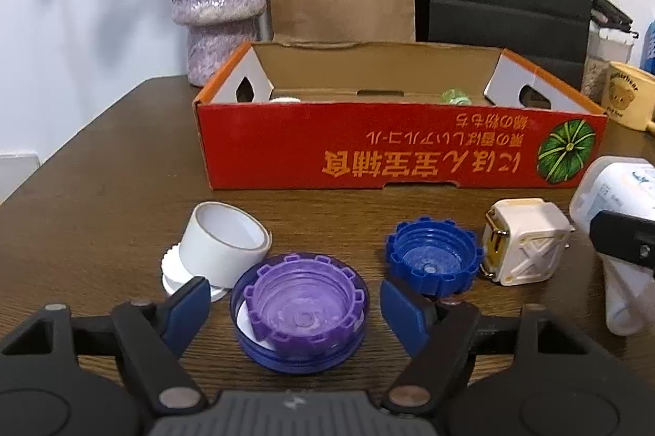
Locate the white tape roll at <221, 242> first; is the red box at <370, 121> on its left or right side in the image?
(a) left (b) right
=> b
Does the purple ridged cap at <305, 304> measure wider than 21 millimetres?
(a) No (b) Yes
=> b
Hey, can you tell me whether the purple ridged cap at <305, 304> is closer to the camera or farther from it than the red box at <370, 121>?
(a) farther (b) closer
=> b
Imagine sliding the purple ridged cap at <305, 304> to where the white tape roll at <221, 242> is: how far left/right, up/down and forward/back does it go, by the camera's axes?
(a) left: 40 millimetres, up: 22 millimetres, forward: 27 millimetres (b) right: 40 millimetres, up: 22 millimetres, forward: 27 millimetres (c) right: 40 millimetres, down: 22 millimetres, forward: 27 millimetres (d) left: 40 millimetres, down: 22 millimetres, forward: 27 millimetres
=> a
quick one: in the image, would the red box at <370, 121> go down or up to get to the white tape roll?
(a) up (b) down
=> b
